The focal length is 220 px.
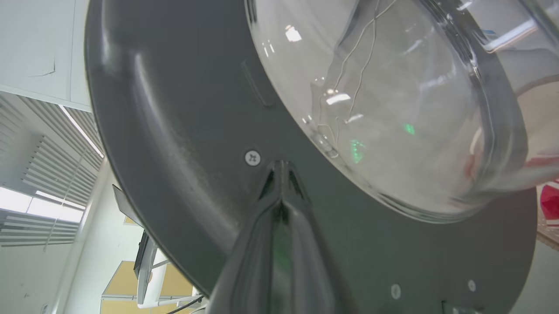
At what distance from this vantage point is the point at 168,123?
114 millimetres
